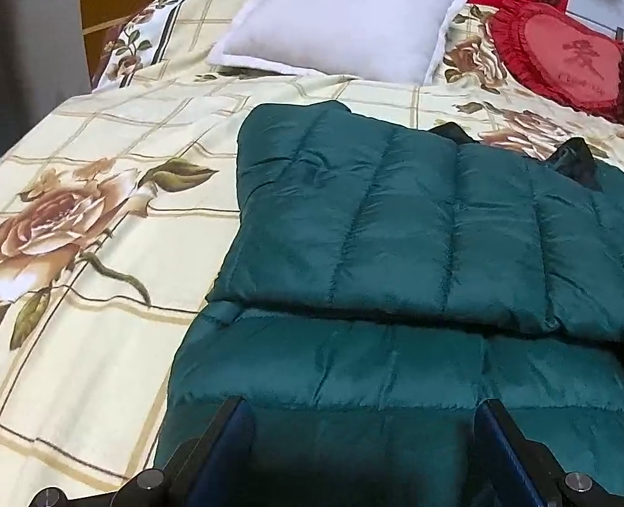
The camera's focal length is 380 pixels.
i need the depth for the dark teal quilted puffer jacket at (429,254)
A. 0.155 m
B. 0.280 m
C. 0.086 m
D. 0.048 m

A

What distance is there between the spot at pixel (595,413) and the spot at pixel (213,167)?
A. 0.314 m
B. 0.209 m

A

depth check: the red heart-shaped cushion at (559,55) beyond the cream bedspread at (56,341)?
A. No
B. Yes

B

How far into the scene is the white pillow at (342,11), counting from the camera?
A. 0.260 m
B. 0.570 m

B

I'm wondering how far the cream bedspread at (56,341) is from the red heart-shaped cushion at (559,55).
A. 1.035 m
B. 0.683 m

A

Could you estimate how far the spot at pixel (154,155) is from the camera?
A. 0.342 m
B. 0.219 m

A

